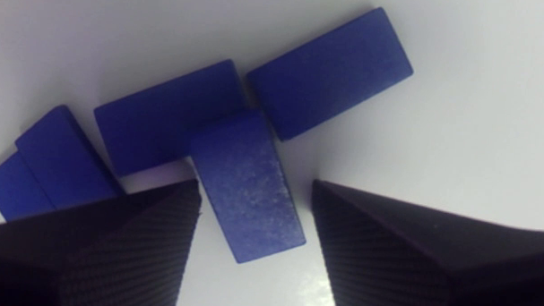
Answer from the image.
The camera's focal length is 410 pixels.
### Estimate how far from the lens the spot at pixel (x=388, y=111) is. Report lengths in m.
0.116 metres

### how far between the spot at pixel (x=228, y=107) and the spot at pixel (x=388, y=111)
Report lengths in m.
0.046 metres

### Which one is closer up, the spot at pixel (x=299, y=232) or the spot at pixel (x=167, y=174)?
The spot at pixel (x=167, y=174)

### Compute the depth of the spot at pixel (x=192, y=142) in camera coordinates. Report lengths in m.
0.109 metres

